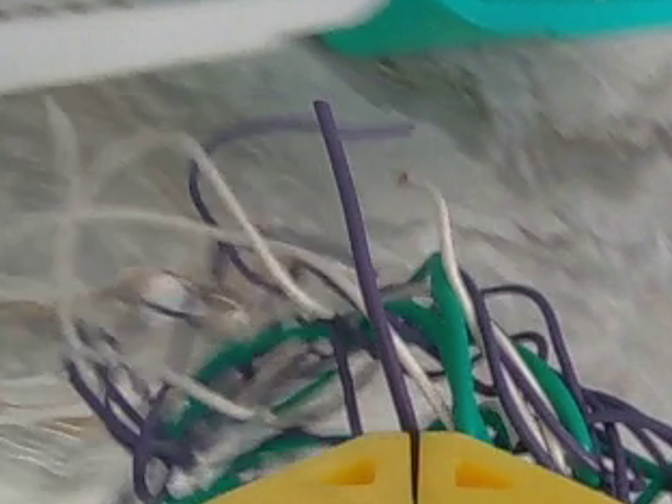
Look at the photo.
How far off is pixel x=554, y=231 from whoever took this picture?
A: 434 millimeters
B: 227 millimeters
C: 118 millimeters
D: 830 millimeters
A
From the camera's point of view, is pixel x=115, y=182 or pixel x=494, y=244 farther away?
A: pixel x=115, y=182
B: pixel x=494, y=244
B
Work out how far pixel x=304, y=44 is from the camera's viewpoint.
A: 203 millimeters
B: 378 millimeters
B
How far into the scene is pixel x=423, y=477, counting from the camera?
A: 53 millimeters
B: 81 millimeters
B
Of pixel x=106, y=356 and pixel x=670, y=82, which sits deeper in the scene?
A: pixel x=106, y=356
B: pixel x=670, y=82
B
